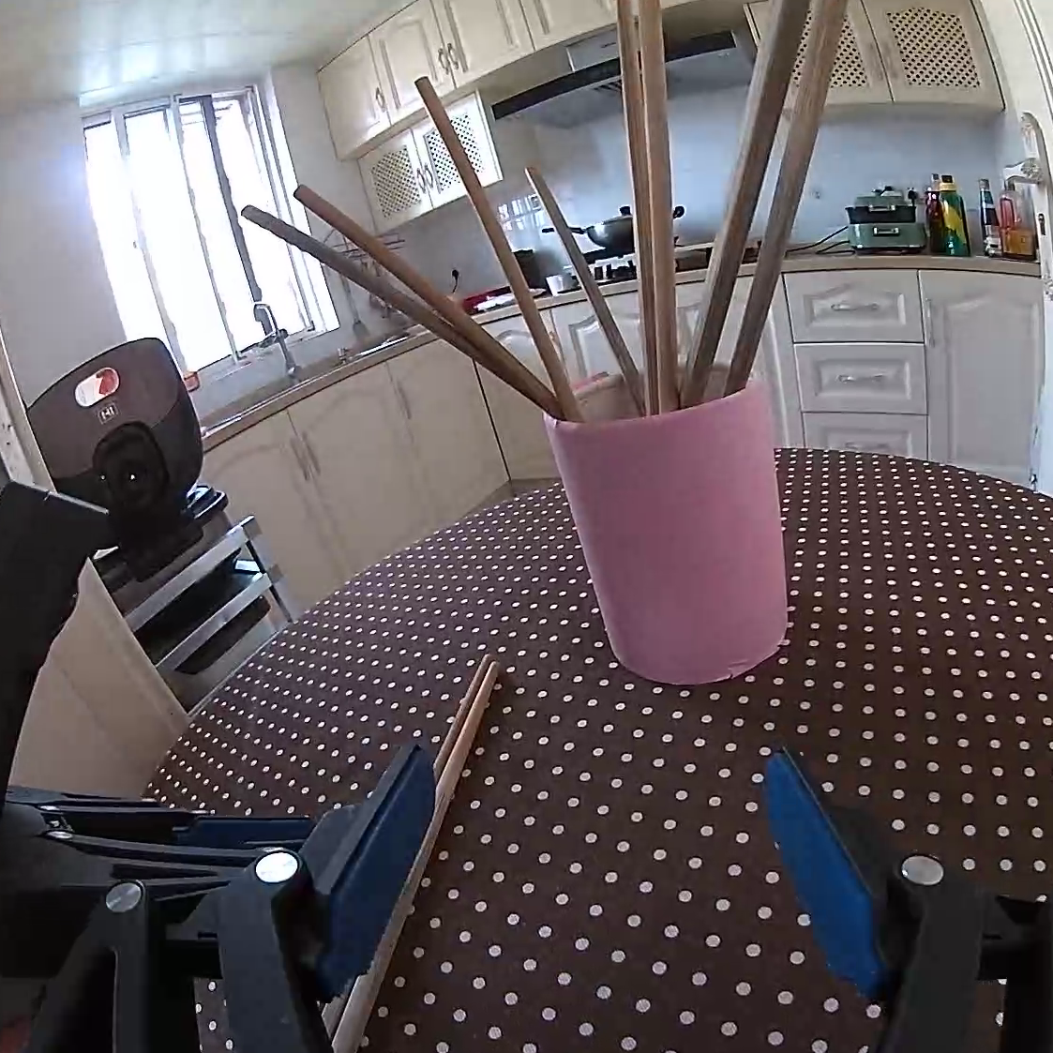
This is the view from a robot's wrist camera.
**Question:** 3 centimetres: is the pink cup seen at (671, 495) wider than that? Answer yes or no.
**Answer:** yes

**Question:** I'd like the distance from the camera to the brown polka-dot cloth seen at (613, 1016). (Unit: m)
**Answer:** The depth is 0.122 metres.

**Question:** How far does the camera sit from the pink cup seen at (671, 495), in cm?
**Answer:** Close to 17.7 centimetres.

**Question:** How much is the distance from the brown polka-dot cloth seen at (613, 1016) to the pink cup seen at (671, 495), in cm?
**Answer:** Looks like 15.1 centimetres.

